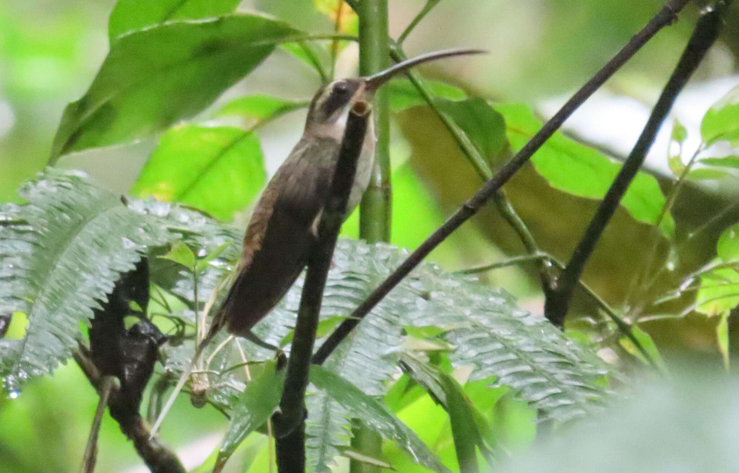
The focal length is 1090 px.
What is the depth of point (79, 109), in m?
0.49
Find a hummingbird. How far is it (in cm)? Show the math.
Pixel: (298, 208)
Endpoints: (154, 433), (434, 52)
Apparent span = √((434 - 154)² + (433 - 52)²) = 473 px
Real span ≈ 14.7 cm
Depth = focal length · real span / apparent span = 1090 · 14.7 / 473 = 33.9 cm
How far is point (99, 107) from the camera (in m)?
0.49
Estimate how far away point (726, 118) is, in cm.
44.2
